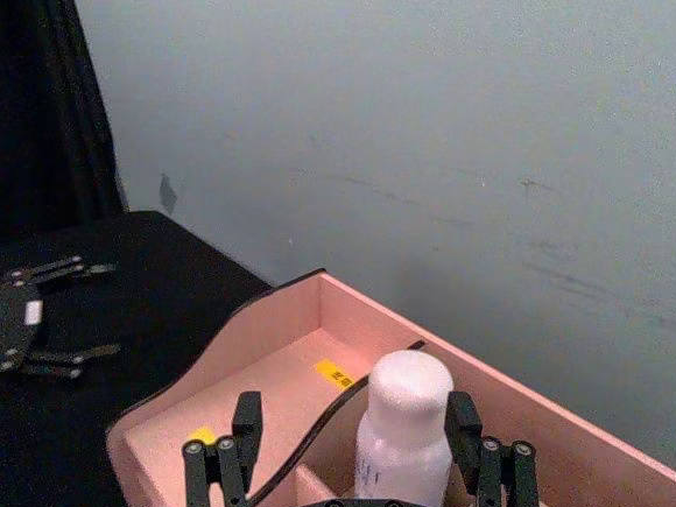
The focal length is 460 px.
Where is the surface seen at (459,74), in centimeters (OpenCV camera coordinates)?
(8.7, -12.9, 33.0)

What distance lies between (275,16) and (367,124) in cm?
15.1

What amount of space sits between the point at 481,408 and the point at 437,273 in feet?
0.47

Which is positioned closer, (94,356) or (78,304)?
(94,356)

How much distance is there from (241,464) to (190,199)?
0.65 metres

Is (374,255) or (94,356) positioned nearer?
(94,356)

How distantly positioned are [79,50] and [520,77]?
2.680 ft

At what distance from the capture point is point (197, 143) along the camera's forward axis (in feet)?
2.14

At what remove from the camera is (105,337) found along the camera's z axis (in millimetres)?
515

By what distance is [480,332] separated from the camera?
39.5 cm

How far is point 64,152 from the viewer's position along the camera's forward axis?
2.805ft

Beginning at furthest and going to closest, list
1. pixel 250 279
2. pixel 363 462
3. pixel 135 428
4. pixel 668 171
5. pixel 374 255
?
1. pixel 250 279
2. pixel 374 255
3. pixel 135 428
4. pixel 668 171
5. pixel 363 462

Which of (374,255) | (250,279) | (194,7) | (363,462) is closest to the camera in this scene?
(363,462)

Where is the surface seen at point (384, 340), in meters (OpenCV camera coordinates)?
(0.034, 0.065, 0.339)

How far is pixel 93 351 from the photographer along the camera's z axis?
0.32m

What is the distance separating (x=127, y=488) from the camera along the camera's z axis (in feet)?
1.02

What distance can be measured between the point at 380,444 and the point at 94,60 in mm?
892

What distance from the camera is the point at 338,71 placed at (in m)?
0.41

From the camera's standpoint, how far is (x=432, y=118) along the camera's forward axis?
0.36 m

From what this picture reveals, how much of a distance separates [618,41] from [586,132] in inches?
2.00

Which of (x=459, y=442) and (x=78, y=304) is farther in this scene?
(x=78, y=304)

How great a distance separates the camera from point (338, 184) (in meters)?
0.46

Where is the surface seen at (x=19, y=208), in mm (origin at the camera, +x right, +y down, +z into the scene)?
(-586, -84, 830)
